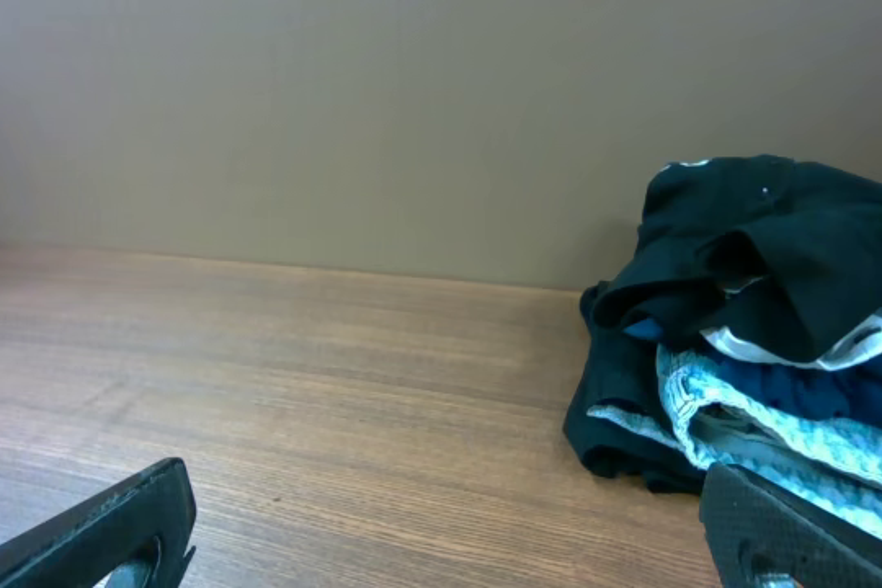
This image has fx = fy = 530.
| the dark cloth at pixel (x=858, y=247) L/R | Right |
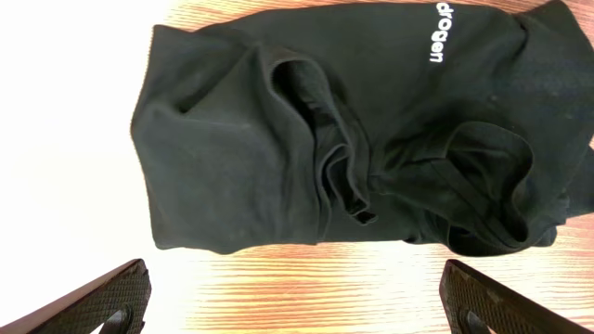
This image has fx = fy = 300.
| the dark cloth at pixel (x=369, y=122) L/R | Right |
